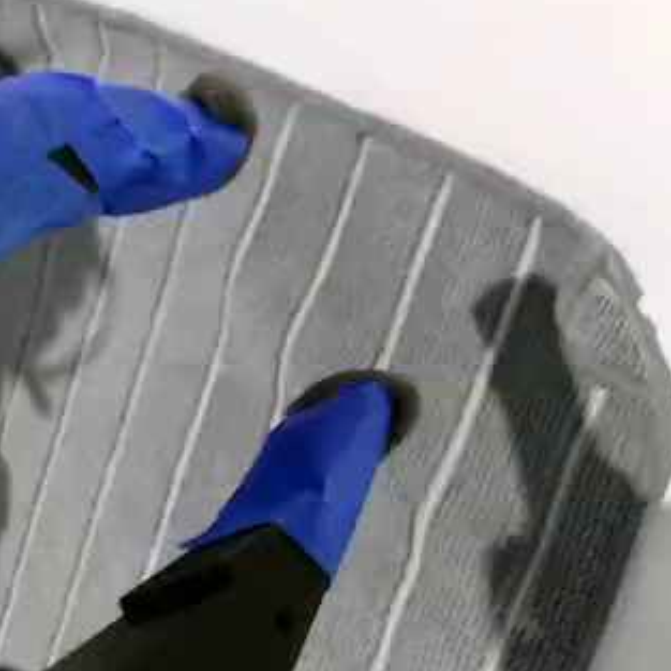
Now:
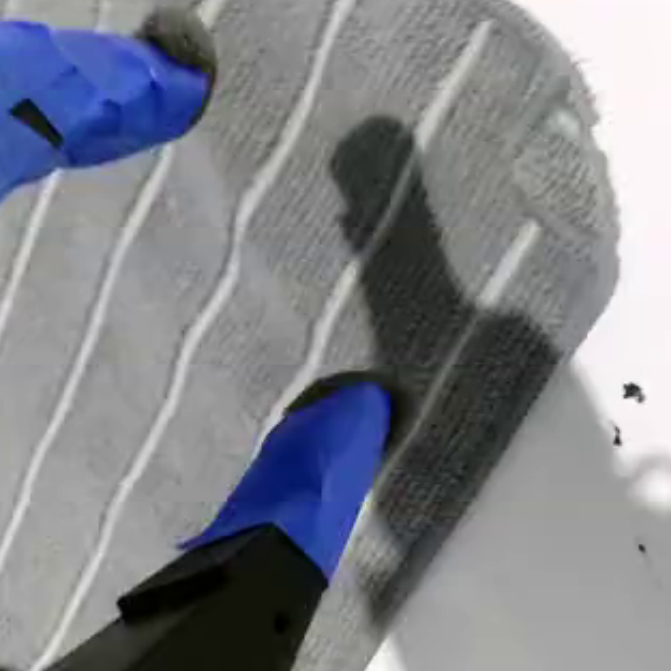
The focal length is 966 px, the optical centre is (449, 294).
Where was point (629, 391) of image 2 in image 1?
out of view
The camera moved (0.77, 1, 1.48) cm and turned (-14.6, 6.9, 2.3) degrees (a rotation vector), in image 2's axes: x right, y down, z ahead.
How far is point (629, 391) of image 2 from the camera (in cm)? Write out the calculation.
Same point in image 1: out of view, so can't triangulate
Depth ≈ 16.2 cm
